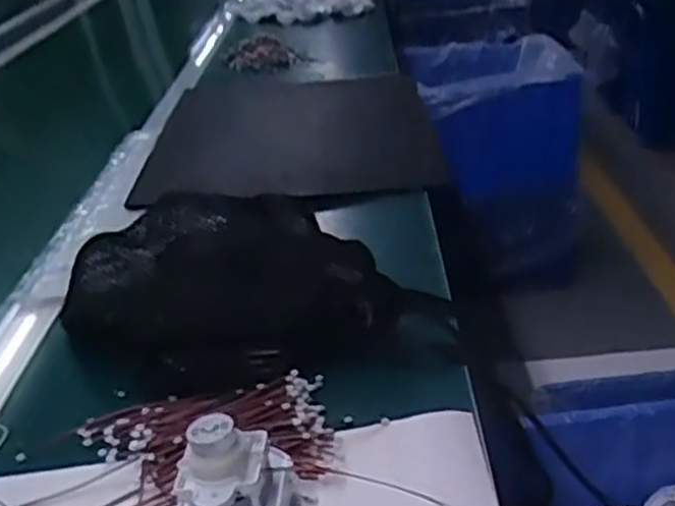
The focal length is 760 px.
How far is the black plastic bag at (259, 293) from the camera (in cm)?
56.8
